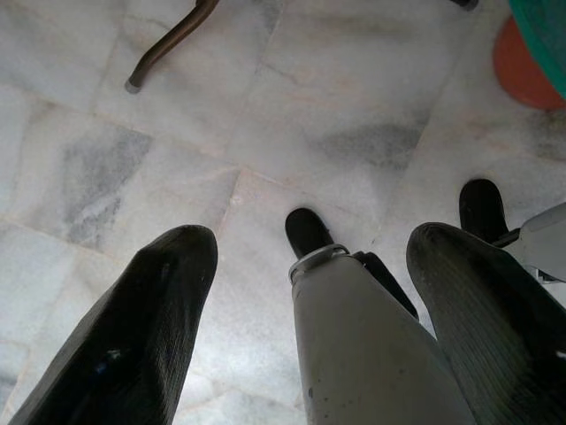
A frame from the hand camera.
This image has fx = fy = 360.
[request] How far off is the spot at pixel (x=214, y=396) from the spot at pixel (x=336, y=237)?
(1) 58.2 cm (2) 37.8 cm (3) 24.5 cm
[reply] 2
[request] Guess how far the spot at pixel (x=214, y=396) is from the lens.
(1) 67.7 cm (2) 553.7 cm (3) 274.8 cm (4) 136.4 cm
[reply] 1
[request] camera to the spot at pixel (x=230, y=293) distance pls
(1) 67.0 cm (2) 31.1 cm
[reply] 1
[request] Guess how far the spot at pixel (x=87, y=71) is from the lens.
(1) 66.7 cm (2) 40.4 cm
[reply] 1
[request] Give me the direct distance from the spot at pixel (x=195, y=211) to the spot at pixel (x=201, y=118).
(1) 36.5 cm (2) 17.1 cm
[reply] 2
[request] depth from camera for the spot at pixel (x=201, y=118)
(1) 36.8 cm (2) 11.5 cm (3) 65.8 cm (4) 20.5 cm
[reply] 3
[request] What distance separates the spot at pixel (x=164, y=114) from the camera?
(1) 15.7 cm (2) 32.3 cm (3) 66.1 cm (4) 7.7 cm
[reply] 3
